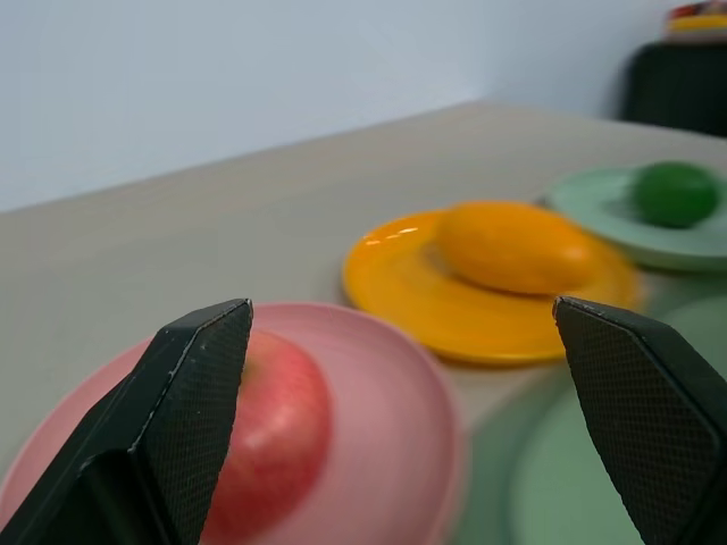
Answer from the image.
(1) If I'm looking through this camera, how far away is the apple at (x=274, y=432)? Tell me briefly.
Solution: The apple at (x=274, y=432) is at a depth of 16.5 cm.
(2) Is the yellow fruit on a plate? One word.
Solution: Yes
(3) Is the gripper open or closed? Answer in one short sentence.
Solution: The gripper is open.
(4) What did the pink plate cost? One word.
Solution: Unknown
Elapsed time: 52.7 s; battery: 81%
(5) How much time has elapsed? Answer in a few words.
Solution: 52.7 seconds
